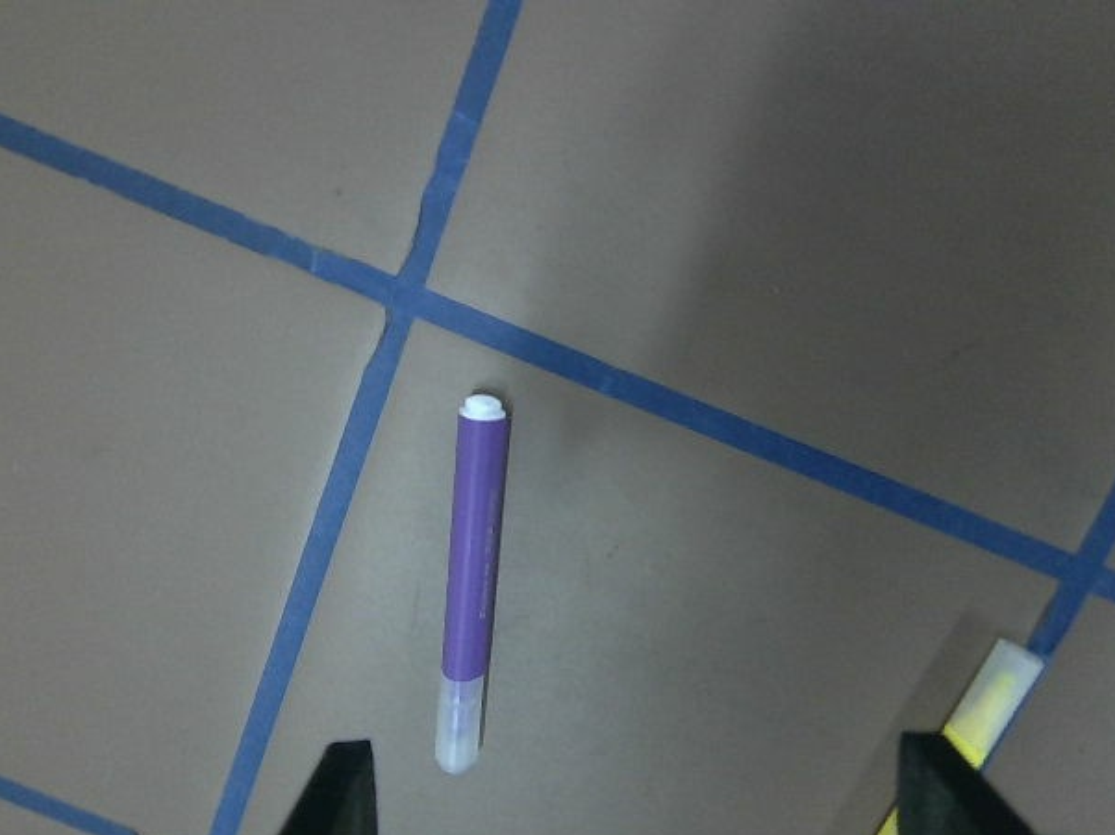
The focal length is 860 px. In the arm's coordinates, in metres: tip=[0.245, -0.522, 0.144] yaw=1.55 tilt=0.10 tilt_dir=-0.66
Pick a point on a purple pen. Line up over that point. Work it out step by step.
Purple pen: pixel (482, 426)
Where the gripper would land: (626, 539)
Error right in the image: about -0.046 m
Error up in the image: about 0.042 m
Image right, in the arm's axes = (cos(yaw), sin(yaw)) = (cos(1.55), sin(1.55)) = (0.021, 1.000)
Image up, in the arm's axes = (-sin(yaw), cos(yaw)) = (-1.000, 0.021)
Move = error right * image right + error up * image up = -0.046 * (0.021, 1.000) + 0.042 * (-1.000, 0.021) = (-0.043, -0.045) m
Goal = tip + move = (0.245, -0.522) + (-0.043, -0.045) = (0.202, -0.567) m
Length of the move = sqrt((-0.043)^2 + (-0.045)^2) = 0.062 m
Lined up already (within 0.02 m)? 0.062 >= 0.02, so no
